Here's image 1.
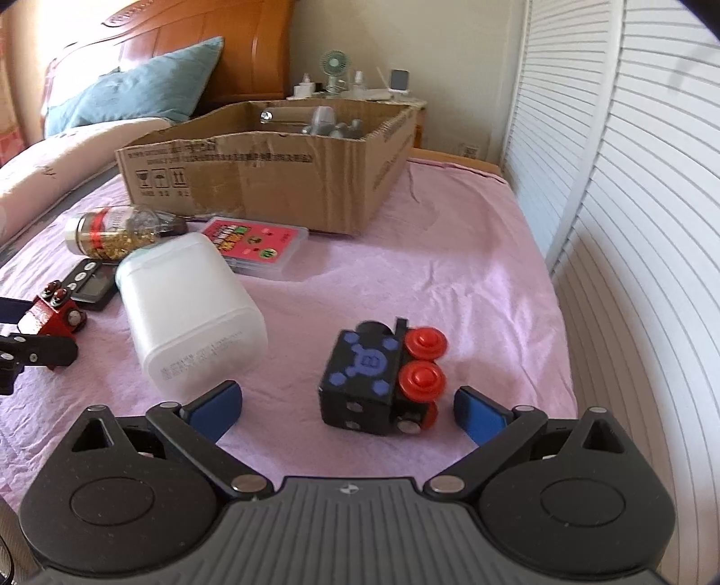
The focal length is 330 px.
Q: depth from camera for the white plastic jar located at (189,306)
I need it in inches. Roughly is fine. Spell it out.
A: Five inches
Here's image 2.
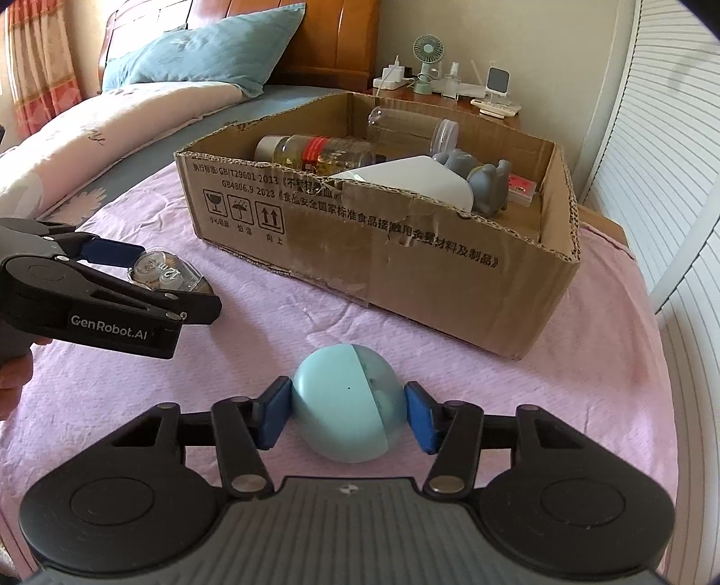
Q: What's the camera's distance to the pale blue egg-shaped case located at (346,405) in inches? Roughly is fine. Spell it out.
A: Five inches
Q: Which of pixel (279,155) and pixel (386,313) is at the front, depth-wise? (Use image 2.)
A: Pixel (386,313)
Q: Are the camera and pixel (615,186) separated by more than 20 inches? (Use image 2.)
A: Yes
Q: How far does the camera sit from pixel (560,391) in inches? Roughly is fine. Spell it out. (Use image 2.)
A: Seven inches
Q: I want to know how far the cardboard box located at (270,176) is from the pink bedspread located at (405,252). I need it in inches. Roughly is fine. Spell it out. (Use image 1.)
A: Four inches
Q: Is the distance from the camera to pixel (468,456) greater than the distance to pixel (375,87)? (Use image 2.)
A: No
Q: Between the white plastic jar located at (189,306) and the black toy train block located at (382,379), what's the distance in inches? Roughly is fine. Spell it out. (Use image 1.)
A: Four inches
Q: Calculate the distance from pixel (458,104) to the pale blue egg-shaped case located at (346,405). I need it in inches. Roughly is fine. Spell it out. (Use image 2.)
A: Forty inches
